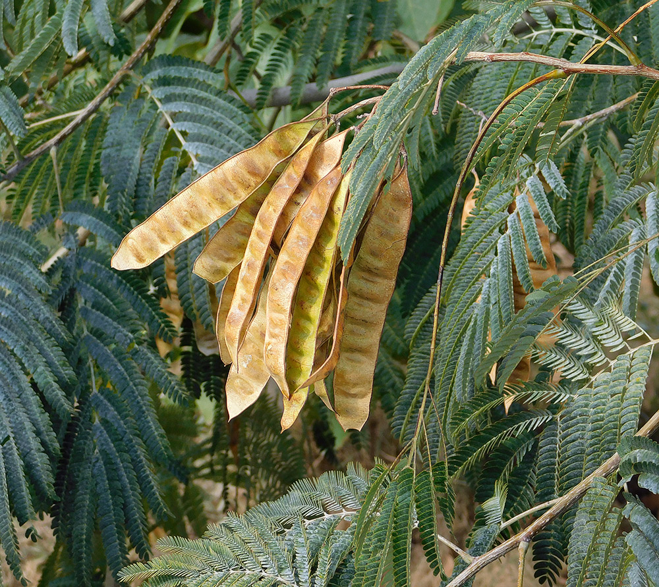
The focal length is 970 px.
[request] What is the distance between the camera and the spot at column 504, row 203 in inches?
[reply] 25.7
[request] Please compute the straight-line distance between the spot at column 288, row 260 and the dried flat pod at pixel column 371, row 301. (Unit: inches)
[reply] 2.3
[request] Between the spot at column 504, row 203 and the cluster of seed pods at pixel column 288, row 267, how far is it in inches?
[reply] 9.4
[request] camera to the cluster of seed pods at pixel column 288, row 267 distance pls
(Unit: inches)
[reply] 18.2
